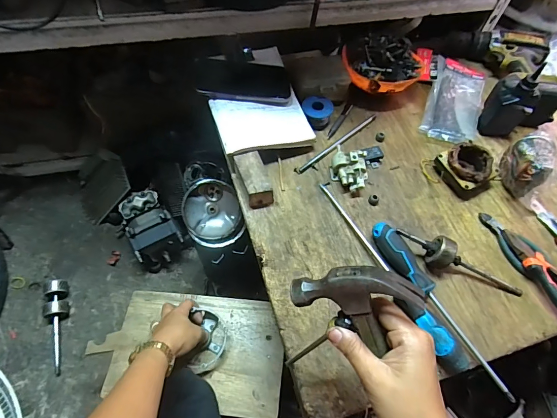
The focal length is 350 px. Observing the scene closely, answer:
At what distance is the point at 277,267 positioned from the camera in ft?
1.630

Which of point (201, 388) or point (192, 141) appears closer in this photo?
point (201, 388)

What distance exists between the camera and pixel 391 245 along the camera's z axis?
487 mm

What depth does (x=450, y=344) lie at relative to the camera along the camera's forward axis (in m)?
0.423

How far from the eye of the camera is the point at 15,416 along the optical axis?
24.28 inches

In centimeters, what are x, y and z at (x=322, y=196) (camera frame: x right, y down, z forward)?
(7.0, -2.0, 56.1)

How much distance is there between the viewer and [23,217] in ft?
2.853

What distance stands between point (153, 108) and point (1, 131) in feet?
1.223

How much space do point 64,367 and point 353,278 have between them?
0.690m

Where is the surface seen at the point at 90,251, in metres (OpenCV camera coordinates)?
(-0.447, 0.101, 0.842)

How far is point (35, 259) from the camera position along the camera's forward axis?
2.697ft

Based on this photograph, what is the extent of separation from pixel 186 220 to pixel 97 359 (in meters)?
0.351

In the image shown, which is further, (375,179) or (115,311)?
(115,311)

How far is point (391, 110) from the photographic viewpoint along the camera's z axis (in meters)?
0.674

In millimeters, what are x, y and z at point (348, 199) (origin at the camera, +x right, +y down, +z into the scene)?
(111, -16, 561)

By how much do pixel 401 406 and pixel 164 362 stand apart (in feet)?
0.945

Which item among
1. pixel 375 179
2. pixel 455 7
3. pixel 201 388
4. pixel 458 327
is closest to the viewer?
pixel 458 327

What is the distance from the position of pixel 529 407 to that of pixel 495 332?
0.305 metres

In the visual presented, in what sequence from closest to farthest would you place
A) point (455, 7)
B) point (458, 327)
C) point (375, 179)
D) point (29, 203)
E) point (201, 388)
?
point (458, 327) → point (201, 388) → point (375, 179) → point (455, 7) → point (29, 203)

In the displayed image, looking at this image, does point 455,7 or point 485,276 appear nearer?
point 485,276

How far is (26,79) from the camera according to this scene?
816 millimetres

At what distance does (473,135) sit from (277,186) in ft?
1.173

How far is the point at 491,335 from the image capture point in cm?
46.4
